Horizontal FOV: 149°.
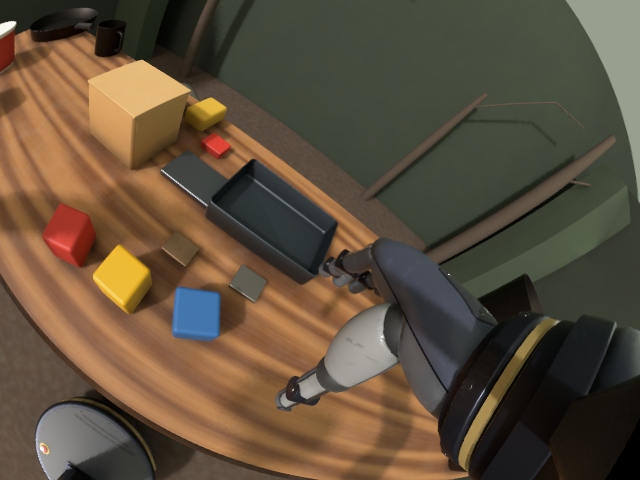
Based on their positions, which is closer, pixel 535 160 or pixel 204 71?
pixel 535 160

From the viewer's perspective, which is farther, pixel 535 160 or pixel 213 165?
pixel 535 160

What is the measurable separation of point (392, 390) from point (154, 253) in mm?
516

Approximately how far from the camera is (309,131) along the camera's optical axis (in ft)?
7.714

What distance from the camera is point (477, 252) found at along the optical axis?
87.79 inches

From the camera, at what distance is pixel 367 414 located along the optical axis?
1.241 ft

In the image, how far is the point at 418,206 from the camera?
2561 millimetres

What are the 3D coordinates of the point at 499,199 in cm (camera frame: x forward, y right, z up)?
(212.7, 192.7, 43.5)

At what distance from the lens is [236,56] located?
1.919m

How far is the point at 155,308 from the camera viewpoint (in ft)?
0.920

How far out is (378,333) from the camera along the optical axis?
0.296ft

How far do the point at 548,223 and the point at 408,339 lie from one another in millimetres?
2528

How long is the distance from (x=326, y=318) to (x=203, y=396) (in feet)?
0.836

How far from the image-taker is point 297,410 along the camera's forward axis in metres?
0.321

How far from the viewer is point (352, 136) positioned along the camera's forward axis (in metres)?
2.257

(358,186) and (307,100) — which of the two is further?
(358,186)

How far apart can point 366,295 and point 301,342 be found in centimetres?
19.7

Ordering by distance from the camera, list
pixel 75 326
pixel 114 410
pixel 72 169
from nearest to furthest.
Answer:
pixel 75 326 → pixel 72 169 → pixel 114 410

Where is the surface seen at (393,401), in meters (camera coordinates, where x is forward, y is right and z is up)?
(0.423, 0.154, -0.339)

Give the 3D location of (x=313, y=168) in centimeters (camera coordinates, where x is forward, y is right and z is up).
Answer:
(227.2, -6.2, 68.0)

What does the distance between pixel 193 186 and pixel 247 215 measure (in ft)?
0.377

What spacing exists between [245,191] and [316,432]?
18.04 inches

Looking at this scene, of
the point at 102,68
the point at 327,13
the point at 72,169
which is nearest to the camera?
the point at 72,169
